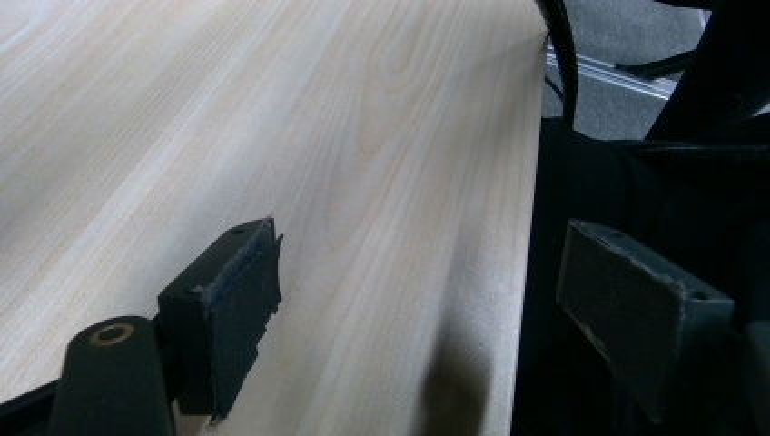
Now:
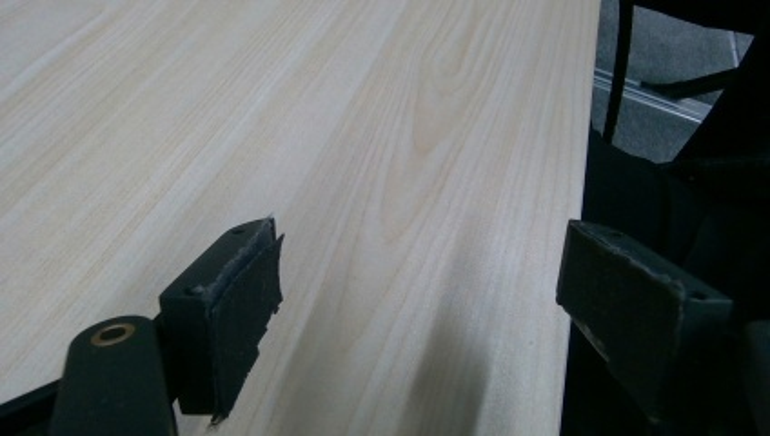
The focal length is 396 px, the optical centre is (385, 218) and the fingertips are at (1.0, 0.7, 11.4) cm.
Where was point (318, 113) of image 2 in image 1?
[260, 119]
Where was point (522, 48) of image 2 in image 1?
[472, 40]
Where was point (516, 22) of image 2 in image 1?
[467, 14]
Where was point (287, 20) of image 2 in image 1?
[228, 24]
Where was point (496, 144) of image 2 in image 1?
[445, 141]
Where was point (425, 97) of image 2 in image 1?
[371, 96]
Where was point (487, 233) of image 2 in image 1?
[435, 233]
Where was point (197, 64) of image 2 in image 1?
[131, 75]
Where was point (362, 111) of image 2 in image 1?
[305, 115]
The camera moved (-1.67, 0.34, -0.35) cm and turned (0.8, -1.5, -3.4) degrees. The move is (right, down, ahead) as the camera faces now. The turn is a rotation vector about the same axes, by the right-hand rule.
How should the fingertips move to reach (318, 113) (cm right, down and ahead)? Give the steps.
Match in image 1: (260, 119)
Lens distortion: small
Without the rotation = (260, 119) rotated by (-0.8, 1.5, 3.4) degrees = (278, 119)
Shift in x = 278 - 318 = -40 px
Pixels from centre = 278 - 385 = -107 px
Depth = (focal length · move right - pixels from centre · move ahead) / shift = (396 · (-1.67) - (-107) · (-0.35)) / (-40) = (-661.32 - 37.45) / (-40) = -698.77 / (-40) = 17.5 cm
Right of the camera = (x - centre x) · depth / focal length = (318 - 385) · 17.5 / 396 = -3.0 cm
Down from the camera = (y - centre y) · depth / focal length = (113 - 218) · 17.5 / 396 = -4.6 cm
Offset = (right, down, depth) - fingertips = (-3.0, -4.6, 17.5) - (1.0, 0.7, 11.4) = (-4.0, -5.3, 6.1) cm
Between the fingers? no
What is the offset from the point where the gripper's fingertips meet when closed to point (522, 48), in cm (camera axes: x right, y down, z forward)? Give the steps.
Match in image 1: (472, 40)
Lens distortion: small
Without the rotation = (472, 40) rotated by (-0.8, 1.5, 3.4) degrees = (493, 51)
Shift in x = 493 - 522 = -29 px
Pixels from centre = 493 - 385 = 108 px
Depth = (focal length · move right - pixels from centre · move ahead) / shift = (396 · (-1.67) - 108 · (-0.35)) / (-29) = (-661.32 - (-37.8)) / (-29) = -623.52 / (-29) = 21.5 cm
Right of the camera = (x - centre x) · depth / focal length = (522 - 385) · 21.5 / 396 = 7.4 cm
Down from the camera = (y - centre y) · depth / focal length = (48 - 218) · 21.5 / 396 = -9.2 cm
Offset = (right, down, depth) - fingertips = (7.4, -9.2, 21.5) - (1.0, 0.7, 11.4) = (6.4, -9.9, 10.1) cm
Between the fingers? no
